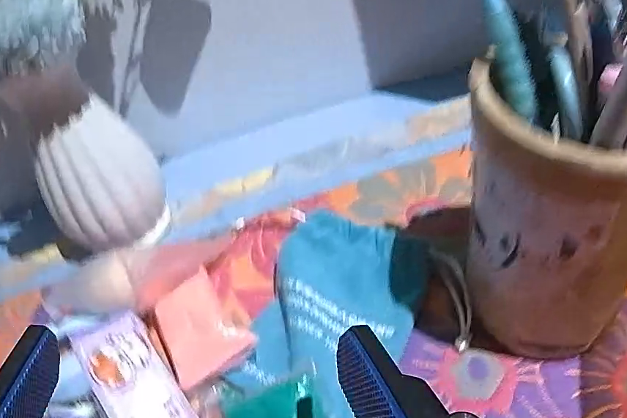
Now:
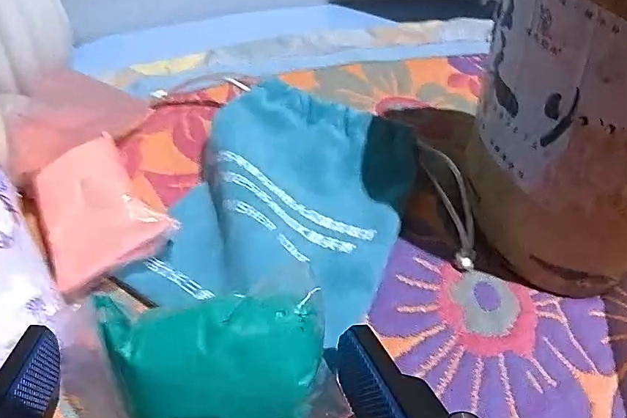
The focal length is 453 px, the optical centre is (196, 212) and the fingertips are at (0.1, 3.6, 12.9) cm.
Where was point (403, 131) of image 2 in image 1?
[419, 245]
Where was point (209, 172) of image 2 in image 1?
[278, 291]
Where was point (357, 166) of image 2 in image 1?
[385, 276]
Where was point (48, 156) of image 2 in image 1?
[162, 292]
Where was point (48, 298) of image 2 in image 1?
[176, 397]
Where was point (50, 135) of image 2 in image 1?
[162, 279]
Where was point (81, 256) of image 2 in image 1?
[195, 365]
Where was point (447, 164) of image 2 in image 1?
[452, 268]
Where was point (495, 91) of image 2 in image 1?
[474, 221]
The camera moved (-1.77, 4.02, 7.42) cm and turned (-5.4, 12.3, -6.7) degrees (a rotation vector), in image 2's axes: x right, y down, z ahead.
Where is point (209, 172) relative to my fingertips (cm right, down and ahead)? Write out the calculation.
Match in image 1: (278, 291)
Lens distortion: small
With the camera's turn undone = (278, 291) rotated by (5.4, -12.3, 6.7) degrees = (173, 250)
Shift in y = 250 - 172 = 78 px
Pixels from centre = 250 - 212 = 38 px
Depth = (focal length · move down - pixels from centre · move ahead) / shift = (453 · 4.02 - 38 · 7.42) / 78 = (1821.06 - 281.96) / 78 = 1539.1 / 78 = 19.7 cm
Right of the camera = (x - centre x) · depth / focal length = (209 - 196) · 19.7 / 453 = 0.6 cm
Down from the camera = (y - centre y) · depth / focal length = (172 - 212) · 19.7 / 453 = -1.7 cm
From the fingertips = (right, down, depth) - fingertips = (0.6, -1.7, 19.7) - (0.1, 3.6, 12.9) = (0.5, -5.3, 6.8) cm
Between the fingers? no
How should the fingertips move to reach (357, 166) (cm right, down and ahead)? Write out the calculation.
Match in image 1: (385, 276)
Lens distortion: too large to triangulate
Estimated depth ≈ 17.7 cm
Right of the camera ≈ 6.6 cm
Down from the camera ≈ -1.9 cm
From the fingertips = (right, down, depth) - fingertips = (6.6, -1.9, 17.7) - (0.1, 3.6, 12.9) = (6.5, -5.5, 4.8) cm
Between the fingers? no
